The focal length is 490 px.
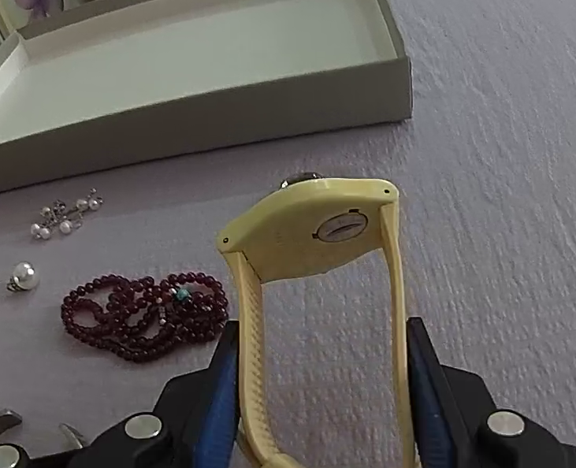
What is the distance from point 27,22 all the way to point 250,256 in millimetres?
1869

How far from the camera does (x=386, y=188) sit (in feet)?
0.38

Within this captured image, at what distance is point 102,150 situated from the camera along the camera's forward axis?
0.780ft

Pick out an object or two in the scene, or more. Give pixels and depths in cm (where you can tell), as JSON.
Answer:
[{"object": "pearl ring", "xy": [21, 279]}, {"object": "pale yellow watch", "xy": [319, 228], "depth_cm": 11.7}]

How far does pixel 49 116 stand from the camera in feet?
1.02

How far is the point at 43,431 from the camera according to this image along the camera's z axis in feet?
0.52

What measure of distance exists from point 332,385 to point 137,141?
0.15 m

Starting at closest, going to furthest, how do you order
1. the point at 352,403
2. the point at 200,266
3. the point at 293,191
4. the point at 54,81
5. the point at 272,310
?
the point at 293,191
the point at 352,403
the point at 272,310
the point at 200,266
the point at 54,81

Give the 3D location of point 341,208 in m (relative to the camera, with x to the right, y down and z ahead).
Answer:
(0.013, -0.006, 0.114)

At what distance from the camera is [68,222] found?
0.740 feet

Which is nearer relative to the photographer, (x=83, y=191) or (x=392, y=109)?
(x=392, y=109)

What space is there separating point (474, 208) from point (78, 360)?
16.9 centimetres

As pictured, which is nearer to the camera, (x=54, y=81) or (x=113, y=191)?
(x=113, y=191)

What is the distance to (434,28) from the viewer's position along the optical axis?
0.940 ft

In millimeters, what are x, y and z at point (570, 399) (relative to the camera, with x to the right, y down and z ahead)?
(87, 53, 127)

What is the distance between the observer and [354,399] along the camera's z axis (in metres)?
0.15

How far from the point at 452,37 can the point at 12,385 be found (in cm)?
30.4

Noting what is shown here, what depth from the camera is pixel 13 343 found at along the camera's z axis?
187 mm
